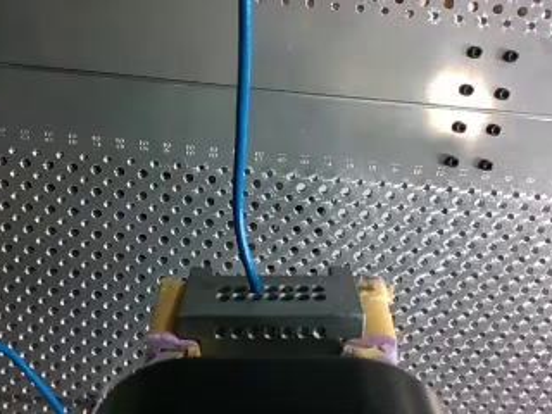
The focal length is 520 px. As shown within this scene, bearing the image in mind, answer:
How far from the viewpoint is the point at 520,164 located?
1.509 ft

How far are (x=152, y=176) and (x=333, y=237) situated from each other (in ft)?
0.554

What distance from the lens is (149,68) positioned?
42.3 cm

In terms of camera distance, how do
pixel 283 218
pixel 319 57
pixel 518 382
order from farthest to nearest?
pixel 518 382 > pixel 283 218 > pixel 319 57

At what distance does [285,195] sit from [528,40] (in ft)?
0.771

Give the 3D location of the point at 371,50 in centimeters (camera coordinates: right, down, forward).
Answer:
(7.8, -12.7, 42.8)

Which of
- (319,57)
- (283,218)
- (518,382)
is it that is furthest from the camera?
(518,382)

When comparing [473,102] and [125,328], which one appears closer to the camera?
[473,102]

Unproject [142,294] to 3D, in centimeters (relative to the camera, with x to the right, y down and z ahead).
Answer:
(-12.5, 8.1, 47.9)

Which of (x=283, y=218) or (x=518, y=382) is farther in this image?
(x=518, y=382)

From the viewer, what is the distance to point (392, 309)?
19.47 inches

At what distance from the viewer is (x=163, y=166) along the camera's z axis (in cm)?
44.4

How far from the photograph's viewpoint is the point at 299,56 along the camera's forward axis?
1.398 feet

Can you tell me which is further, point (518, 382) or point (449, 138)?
point (518, 382)

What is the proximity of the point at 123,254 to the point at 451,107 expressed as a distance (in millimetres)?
315

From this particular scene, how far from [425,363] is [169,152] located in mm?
316

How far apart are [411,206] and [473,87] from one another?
0.364 feet

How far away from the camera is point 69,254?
1.532 feet

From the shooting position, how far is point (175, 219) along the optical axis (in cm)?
45.8

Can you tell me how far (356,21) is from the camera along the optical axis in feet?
1.383

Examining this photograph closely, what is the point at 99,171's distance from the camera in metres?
0.447

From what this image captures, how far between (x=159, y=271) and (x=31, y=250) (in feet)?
0.378

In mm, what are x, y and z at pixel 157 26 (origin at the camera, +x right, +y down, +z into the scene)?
(-94, -143, 415)
